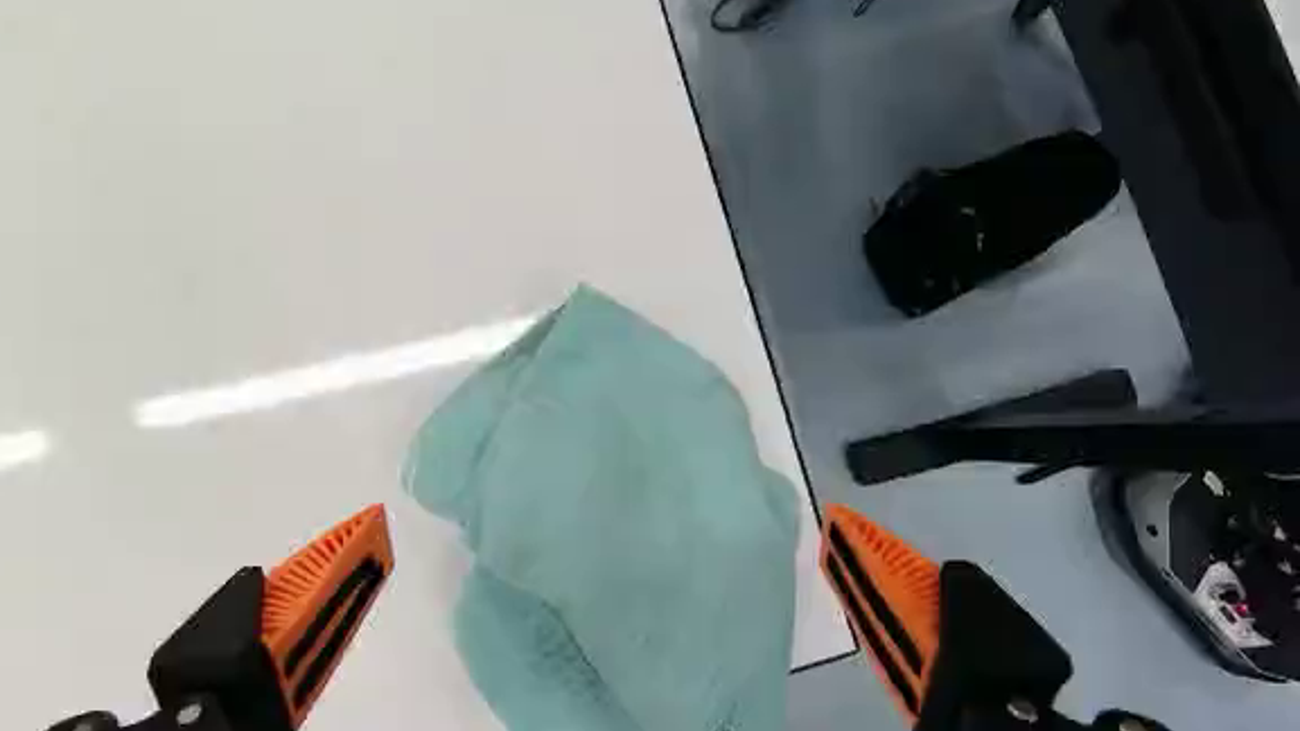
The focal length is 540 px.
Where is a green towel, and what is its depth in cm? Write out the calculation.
Pixel: (601, 477)
Opposite edges: (458, 645), (764, 466)
Apparent size = √((764 - 458)² + (645 - 466)²) = 355 px
True size ≈ 16.4 cm
Distance = focal length × true size / apparent size = 540 × 16.4 / 355 = 24.9 cm
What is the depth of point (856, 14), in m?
1.144
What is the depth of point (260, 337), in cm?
28.6
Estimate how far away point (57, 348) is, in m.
0.284
